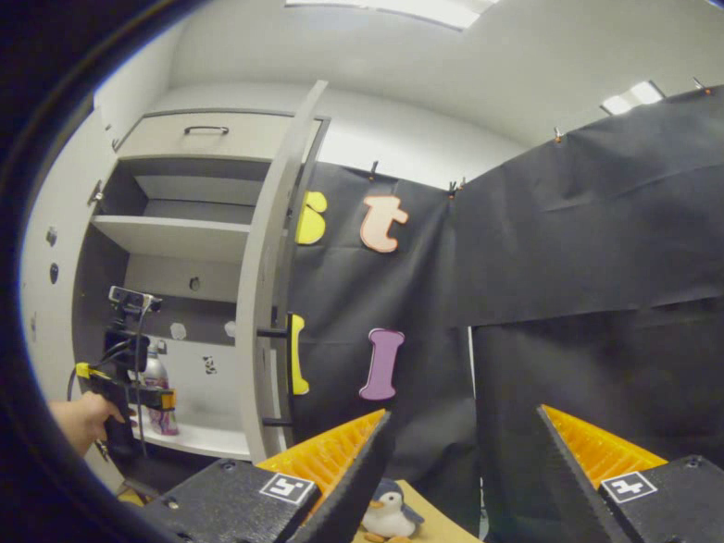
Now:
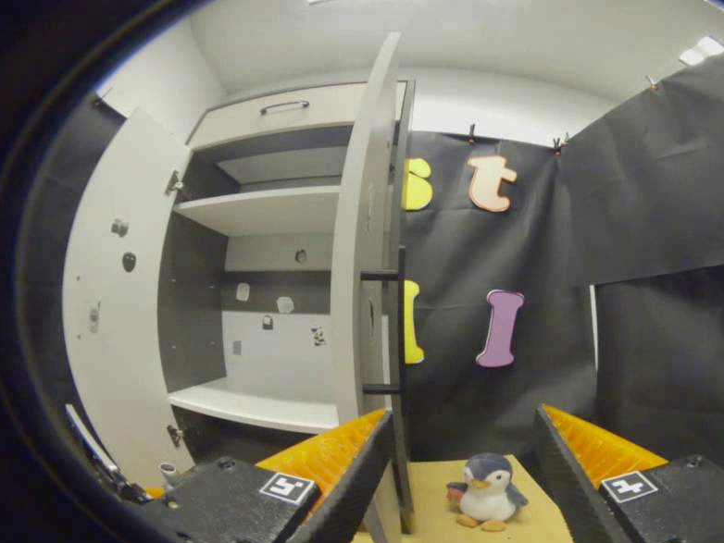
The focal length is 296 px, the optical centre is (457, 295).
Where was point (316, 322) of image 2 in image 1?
[207, 351]
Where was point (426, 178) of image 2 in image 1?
[321, 212]
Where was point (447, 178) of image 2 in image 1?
[341, 214]
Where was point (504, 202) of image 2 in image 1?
[392, 243]
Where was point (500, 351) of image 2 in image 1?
[382, 385]
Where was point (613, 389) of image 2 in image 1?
[489, 421]
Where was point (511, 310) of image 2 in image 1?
[392, 347]
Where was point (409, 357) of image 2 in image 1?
[296, 388]
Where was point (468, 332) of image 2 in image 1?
[351, 367]
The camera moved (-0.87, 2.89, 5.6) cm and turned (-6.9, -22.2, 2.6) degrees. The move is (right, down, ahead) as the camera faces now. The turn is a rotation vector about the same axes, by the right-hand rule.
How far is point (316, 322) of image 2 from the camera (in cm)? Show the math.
In image 1: (207, 351)
Lens distortion: too large to triangulate
Depth ≈ 71.8 cm
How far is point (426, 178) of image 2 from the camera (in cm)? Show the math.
In image 1: (321, 212)
Lens distortion: too large to triangulate
Depth ≈ 107.4 cm
